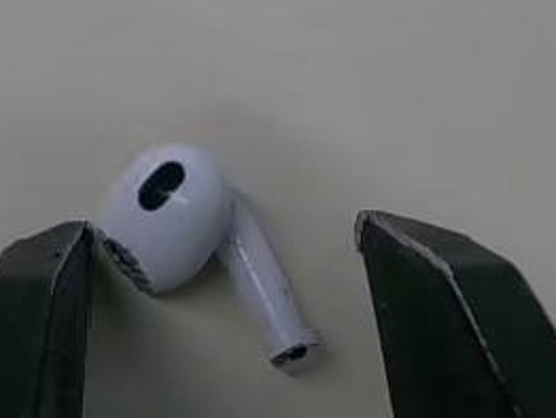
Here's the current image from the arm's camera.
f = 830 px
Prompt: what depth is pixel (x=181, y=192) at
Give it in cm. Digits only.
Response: 10

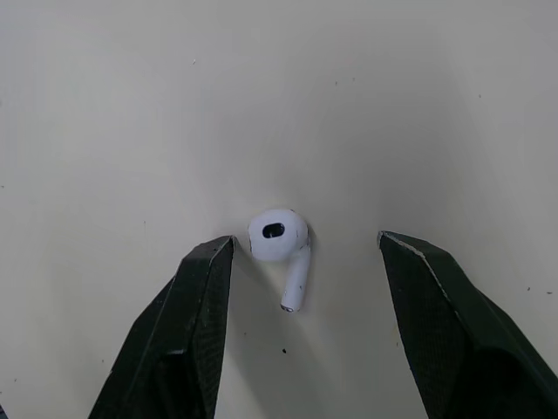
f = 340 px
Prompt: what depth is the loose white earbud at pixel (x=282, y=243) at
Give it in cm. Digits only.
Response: 9

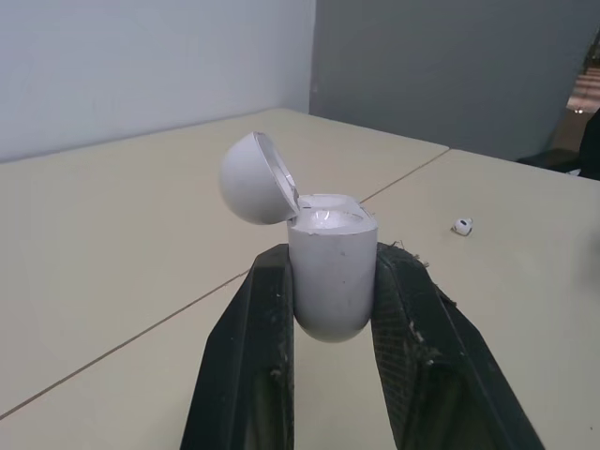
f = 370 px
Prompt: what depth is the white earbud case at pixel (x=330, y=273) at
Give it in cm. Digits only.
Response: 8

